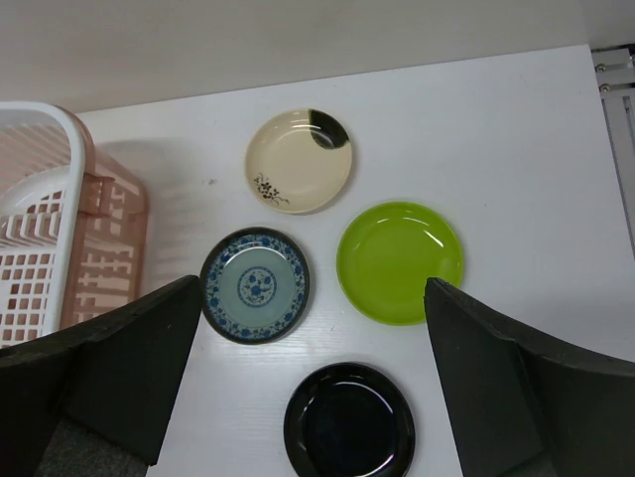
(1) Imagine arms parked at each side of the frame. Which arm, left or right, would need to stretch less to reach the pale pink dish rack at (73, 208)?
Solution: Left
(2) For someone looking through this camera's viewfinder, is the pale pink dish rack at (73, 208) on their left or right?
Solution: Left
